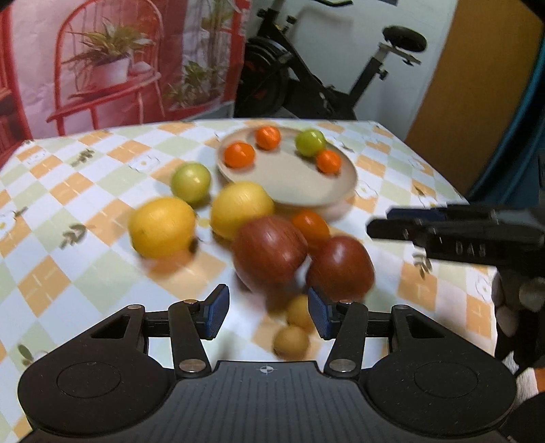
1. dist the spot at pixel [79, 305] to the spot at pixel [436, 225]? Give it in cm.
29.7 cm
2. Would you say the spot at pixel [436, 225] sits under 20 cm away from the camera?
yep
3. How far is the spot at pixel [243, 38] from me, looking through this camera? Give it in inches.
39.4 in
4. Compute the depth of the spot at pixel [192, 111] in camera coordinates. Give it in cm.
105.0 cm
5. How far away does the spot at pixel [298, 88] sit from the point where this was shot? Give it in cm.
117.6 cm
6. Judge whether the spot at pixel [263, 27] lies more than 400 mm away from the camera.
yep
